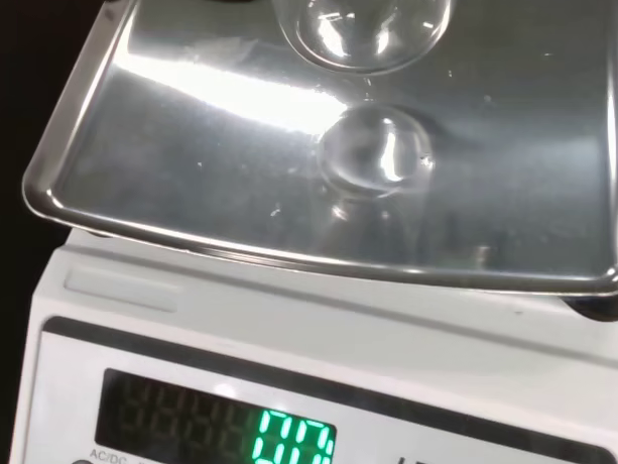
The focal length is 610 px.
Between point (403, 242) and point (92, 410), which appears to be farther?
point (92, 410)

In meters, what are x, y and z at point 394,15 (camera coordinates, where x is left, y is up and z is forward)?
(-0.030, 0.077, 0.219)

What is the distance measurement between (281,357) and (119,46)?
12.9 centimetres

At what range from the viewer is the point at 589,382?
17.5 cm

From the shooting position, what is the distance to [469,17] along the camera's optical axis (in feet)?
0.71

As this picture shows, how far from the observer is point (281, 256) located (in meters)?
0.18

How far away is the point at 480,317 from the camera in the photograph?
187 mm

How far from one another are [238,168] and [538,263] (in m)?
0.10

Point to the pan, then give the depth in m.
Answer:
(187, 121), 0.211 m

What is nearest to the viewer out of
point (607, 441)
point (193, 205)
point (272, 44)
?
point (607, 441)

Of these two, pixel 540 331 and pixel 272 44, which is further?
pixel 272 44

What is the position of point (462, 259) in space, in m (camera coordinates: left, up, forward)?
(-0.044, -0.008, 0.176)

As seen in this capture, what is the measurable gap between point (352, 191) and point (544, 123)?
0.07 m

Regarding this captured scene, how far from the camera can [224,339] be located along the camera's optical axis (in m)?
0.19

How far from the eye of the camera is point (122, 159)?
205mm

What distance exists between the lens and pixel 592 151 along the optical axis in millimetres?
189

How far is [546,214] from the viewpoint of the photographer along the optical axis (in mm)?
181

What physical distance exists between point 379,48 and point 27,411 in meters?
0.17
